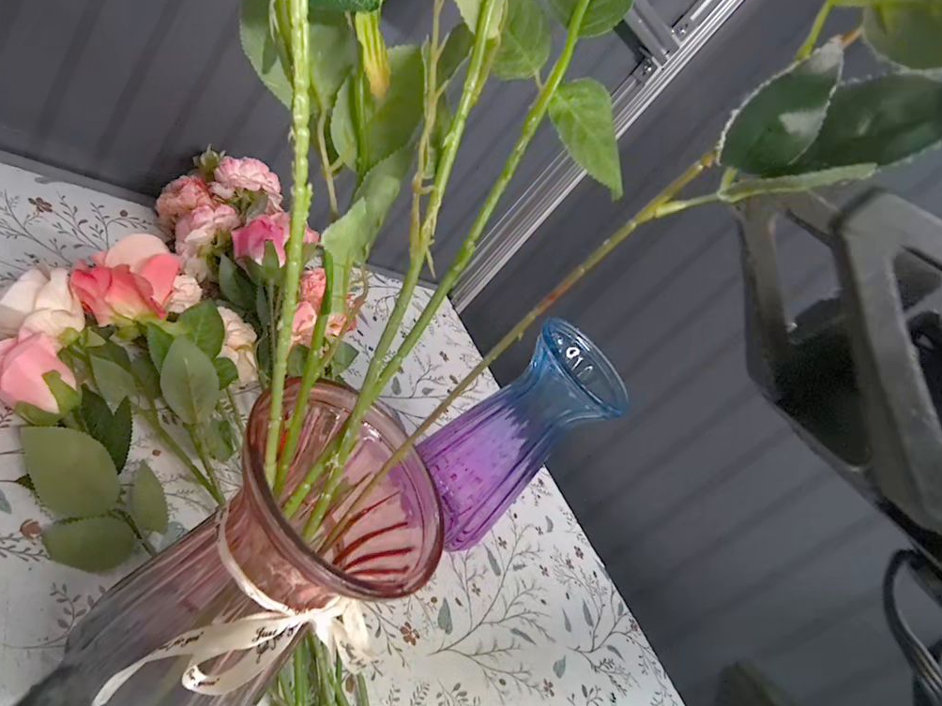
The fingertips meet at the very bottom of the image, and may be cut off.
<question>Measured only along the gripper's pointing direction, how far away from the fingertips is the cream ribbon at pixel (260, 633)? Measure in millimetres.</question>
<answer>about 121 millimetres</answer>
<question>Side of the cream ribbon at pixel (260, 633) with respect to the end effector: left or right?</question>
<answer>left</answer>
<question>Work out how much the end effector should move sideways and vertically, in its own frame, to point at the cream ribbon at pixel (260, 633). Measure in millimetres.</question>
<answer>left 56 millimetres, down 130 millimetres</answer>
